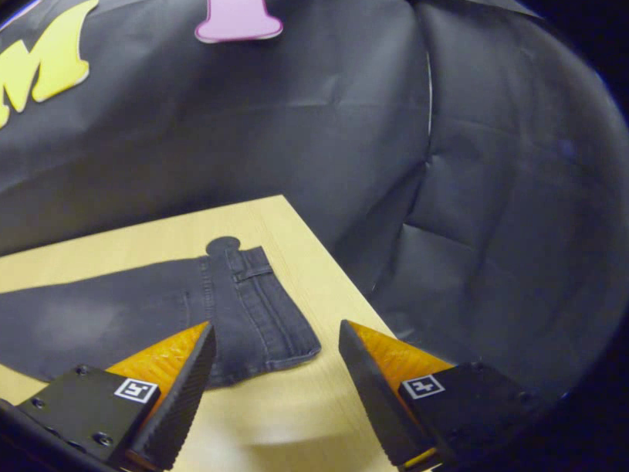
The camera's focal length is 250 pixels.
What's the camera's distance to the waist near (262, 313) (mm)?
232 mm
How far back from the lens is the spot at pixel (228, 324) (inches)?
8.6 in
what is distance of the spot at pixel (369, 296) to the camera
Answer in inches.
36.2 in
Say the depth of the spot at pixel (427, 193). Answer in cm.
63.7 cm
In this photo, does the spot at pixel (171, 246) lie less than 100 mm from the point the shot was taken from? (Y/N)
N
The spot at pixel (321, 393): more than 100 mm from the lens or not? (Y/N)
Y
